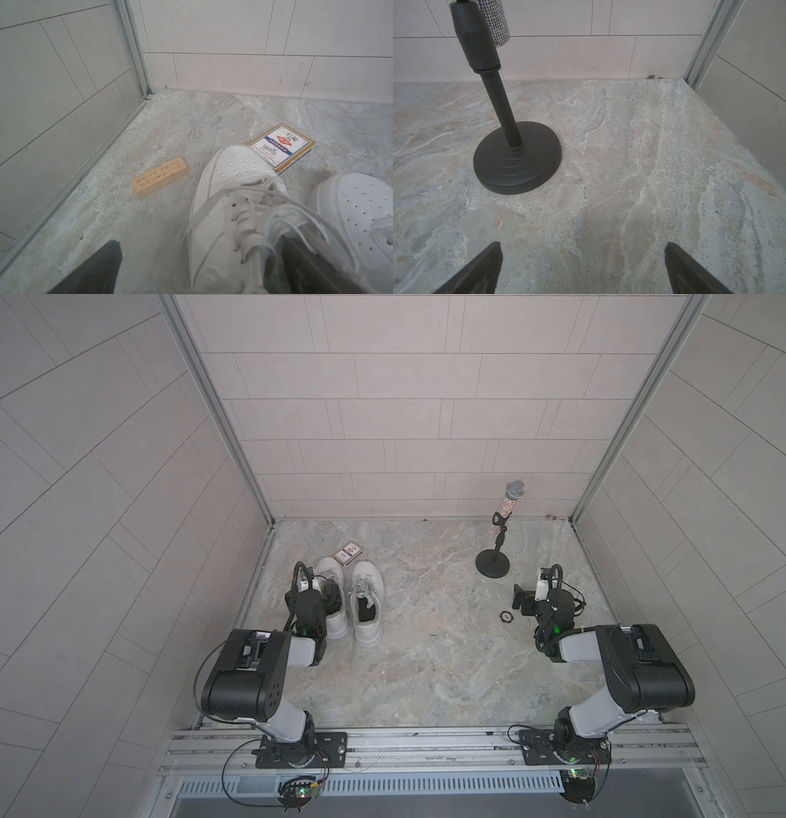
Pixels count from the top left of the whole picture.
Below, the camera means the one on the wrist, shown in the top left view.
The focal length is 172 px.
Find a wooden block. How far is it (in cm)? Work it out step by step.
Position in the image: (159, 177)
Edge pixels: (134, 189), (185, 163)
Span in the image = √((185 − 134)² + (189 − 163)²) = 57 px
Actual span ≈ 7.3 cm
Distance = focal length × actual span / span in the image = 172 × 7.3 / 57 = 22.0 cm
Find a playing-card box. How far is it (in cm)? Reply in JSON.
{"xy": [281, 146], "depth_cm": 25.4}
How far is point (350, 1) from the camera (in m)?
0.299
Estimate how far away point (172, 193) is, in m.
0.221
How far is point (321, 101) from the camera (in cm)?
35.0
